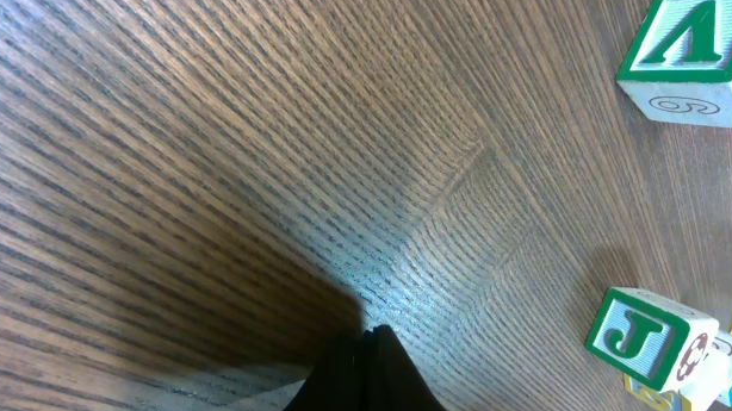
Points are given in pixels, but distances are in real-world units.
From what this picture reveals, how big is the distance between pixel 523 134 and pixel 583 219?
0.05 meters

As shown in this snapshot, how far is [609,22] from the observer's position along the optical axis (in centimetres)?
11.2

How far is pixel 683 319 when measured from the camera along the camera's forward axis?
13.8 centimetres

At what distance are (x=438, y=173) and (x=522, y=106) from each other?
0.104ft

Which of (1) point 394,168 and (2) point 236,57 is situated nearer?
(2) point 236,57

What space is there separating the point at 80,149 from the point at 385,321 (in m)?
0.07

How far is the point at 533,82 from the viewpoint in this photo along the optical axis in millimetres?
103

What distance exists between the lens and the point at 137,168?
0.207 feet

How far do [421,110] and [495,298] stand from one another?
68 mm

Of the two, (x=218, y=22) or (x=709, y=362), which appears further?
(x=709, y=362)

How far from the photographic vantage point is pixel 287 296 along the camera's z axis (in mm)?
84

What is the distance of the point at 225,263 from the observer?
0.07 metres

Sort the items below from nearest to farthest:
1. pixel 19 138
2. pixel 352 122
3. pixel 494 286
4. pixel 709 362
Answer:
pixel 19 138 → pixel 352 122 → pixel 494 286 → pixel 709 362

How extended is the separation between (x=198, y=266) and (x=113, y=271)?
14 mm

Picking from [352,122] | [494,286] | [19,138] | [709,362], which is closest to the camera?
[19,138]

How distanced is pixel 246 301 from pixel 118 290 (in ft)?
0.07

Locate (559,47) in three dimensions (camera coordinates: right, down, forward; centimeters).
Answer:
(5.2, -4.3, 10.4)

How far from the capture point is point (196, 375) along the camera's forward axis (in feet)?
0.26

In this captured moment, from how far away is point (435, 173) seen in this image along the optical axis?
0.312 feet

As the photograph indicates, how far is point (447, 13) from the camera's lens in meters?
0.08

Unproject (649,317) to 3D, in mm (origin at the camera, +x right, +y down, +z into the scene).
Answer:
(108, 43, 146)

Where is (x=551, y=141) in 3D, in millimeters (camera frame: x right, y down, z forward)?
(55, -19, 114)

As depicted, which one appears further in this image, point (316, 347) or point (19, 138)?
point (316, 347)
